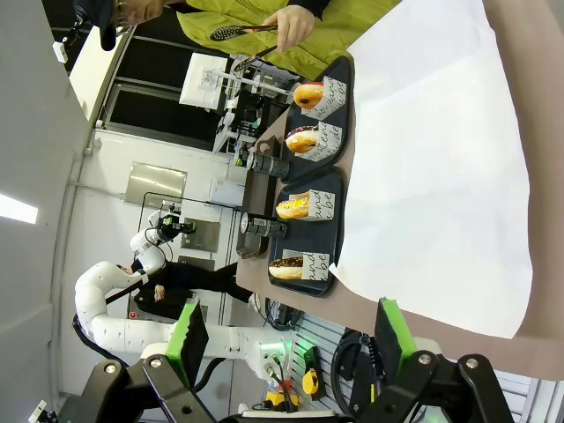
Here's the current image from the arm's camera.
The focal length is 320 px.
What's the distance to the spot at (26, 185) from the camera position, in m?
2.09
Which one's further back, the spot at (155, 31) or the spot at (87, 100)?
spot at (155, 31)
Where along the depth axis is the spot at (123, 232), counting from the camera, in m?
3.70
So how far is the spot at (190, 166) from the spot at (123, 232), in m?
1.20
Find the depth of the spot at (487, 383). Report lengths in m.
0.07
depth from camera for the spot at (401, 32)
Report lengths in m.
0.40
Any idea how far the spot at (487, 383) is from the spot at (155, 31), in m?
5.00
